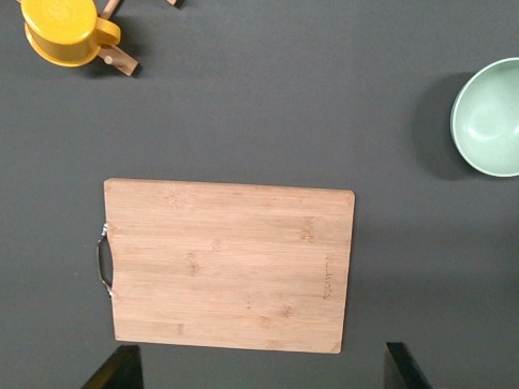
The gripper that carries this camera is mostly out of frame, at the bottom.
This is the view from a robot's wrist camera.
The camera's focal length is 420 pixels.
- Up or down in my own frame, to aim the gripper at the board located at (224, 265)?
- Down
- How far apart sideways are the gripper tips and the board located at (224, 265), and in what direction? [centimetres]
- Left: 8.2 centimetres
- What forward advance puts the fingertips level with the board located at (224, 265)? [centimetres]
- 40.8 centimetres
